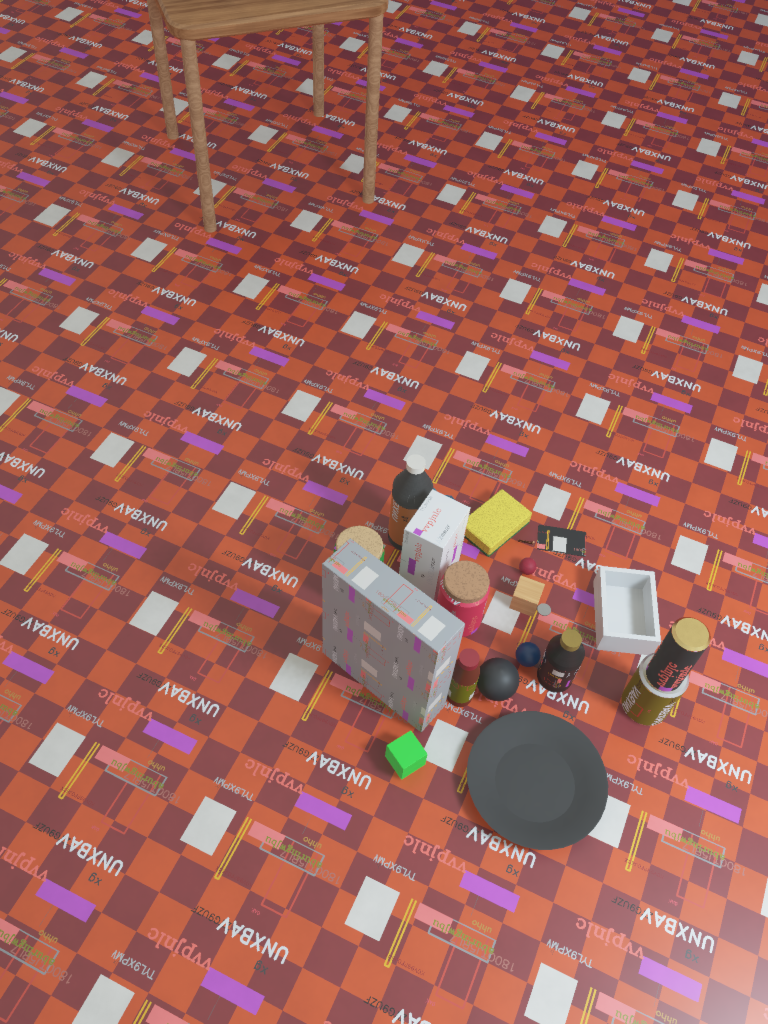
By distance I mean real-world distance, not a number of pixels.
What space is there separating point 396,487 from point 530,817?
540 mm

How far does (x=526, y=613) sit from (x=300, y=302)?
85.4 centimetres

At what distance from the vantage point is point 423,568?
1460 mm

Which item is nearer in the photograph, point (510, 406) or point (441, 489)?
point (441, 489)

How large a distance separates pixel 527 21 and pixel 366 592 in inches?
86.86

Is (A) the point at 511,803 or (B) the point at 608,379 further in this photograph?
(B) the point at 608,379

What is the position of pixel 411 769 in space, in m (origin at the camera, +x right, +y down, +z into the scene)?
(0.040, 0.377, 1.343)

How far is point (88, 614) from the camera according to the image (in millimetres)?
1487

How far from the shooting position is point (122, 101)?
2364 millimetres

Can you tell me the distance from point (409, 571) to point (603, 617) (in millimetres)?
321

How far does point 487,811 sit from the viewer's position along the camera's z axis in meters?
1.313

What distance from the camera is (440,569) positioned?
1446mm

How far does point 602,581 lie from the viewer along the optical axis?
1.518 metres

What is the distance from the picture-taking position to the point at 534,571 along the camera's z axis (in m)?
1.562

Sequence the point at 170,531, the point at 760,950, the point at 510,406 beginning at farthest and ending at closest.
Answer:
the point at 510,406 > the point at 170,531 > the point at 760,950

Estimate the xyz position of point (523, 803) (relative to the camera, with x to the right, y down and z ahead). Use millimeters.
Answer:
(203, 425, 1337)

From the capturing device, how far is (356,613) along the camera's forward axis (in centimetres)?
128.2
